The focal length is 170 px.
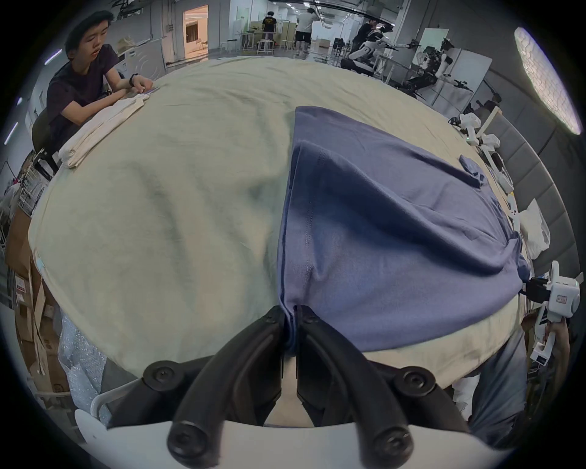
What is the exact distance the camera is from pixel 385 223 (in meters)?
0.163

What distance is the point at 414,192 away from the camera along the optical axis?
200mm

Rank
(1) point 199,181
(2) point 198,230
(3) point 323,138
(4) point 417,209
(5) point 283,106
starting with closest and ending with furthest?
1. (2) point 198,230
2. (1) point 199,181
3. (4) point 417,209
4. (3) point 323,138
5. (5) point 283,106

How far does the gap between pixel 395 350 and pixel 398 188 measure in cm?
19.3

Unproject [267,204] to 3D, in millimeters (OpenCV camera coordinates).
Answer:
(-23, -27, 148)

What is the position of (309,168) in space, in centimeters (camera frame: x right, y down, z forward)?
(1.5, -6.3, 15.6)

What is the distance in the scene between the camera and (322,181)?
0.522 ft

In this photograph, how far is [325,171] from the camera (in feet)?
0.506

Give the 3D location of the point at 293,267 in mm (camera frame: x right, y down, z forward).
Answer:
(0, 25, 133)

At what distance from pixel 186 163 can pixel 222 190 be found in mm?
67

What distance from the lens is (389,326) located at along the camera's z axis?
128 millimetres

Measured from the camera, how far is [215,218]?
0.135 metres

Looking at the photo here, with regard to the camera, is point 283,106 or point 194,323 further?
point 283,106

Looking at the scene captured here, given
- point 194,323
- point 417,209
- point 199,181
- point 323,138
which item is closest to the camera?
point 194,323

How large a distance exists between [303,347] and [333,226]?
11.0 cm

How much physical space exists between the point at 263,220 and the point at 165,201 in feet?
0.330

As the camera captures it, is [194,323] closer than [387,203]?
Yes

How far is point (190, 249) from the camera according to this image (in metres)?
0.121

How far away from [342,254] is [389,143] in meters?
0.220

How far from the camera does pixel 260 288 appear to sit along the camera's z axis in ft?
0.387

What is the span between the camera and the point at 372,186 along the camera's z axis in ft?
0.488

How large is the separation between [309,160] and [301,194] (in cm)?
3.4

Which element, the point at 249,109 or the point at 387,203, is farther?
the point at 249,109
